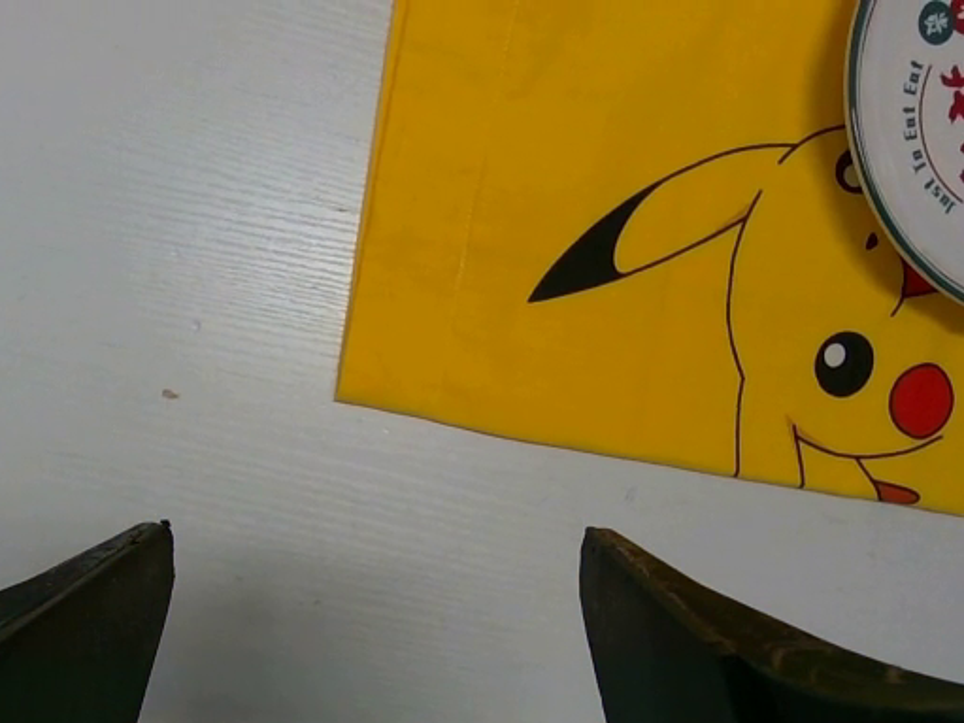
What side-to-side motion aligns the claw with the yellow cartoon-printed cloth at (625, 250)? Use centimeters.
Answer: Right: 10.0 cm
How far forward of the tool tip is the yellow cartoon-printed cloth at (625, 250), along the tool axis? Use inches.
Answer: 7.3 in
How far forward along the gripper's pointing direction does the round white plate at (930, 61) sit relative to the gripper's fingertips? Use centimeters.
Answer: 26.6 cm
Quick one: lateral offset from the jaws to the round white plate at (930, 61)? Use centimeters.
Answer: Right: 24.1 cm
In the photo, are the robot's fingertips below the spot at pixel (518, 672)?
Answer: No
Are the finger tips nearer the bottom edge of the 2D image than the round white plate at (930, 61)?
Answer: Yes
